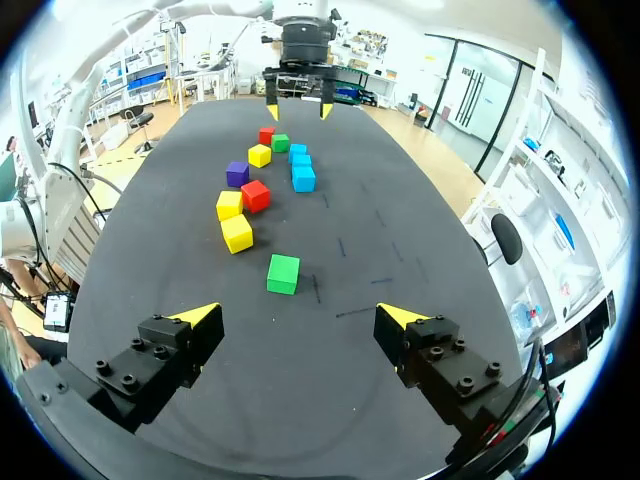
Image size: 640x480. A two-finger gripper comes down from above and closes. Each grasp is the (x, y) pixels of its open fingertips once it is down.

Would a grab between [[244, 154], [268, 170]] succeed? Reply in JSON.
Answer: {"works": true}

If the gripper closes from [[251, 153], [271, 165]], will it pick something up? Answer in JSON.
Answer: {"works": true}

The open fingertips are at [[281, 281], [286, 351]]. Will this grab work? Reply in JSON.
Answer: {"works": false, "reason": "finger_hits_object"}

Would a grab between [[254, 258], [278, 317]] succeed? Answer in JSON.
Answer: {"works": false, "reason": "slips"}

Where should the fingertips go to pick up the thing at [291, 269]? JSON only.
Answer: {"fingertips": [[260, 275], [306, 283]]}

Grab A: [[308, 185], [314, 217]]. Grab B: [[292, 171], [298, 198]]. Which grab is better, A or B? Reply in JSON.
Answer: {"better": "B", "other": "finger_hits_object"}

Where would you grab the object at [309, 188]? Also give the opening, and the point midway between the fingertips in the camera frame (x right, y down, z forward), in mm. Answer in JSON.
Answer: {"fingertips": [[286, 184], [318, 183]], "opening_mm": 54, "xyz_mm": [-7, -82, 342]}

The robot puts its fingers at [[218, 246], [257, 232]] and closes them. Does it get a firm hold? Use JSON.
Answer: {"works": true}

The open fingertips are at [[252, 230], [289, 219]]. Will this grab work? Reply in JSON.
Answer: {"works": false, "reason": "finger_hits_object"}

